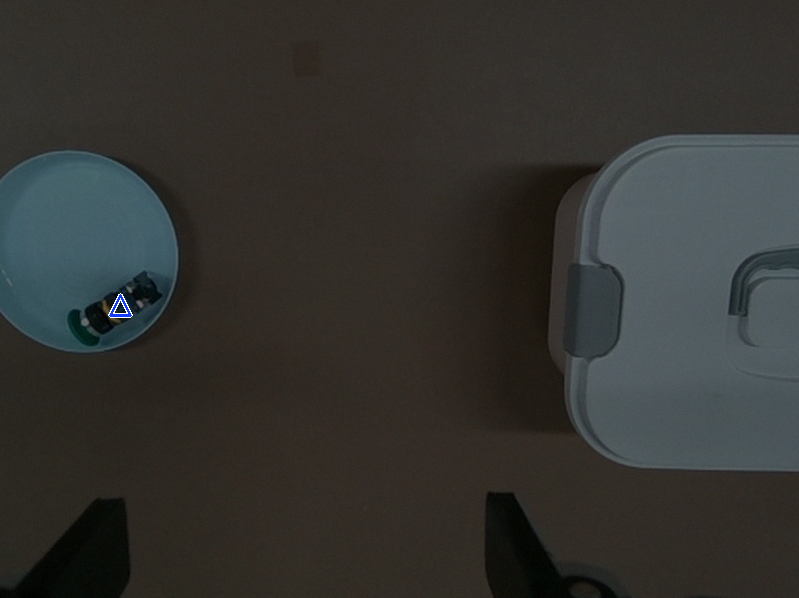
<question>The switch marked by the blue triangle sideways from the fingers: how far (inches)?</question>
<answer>7.5 inches left.</answer>
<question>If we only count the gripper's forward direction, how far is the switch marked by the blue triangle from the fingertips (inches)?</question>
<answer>Approx. 14.6 inches.</answer>
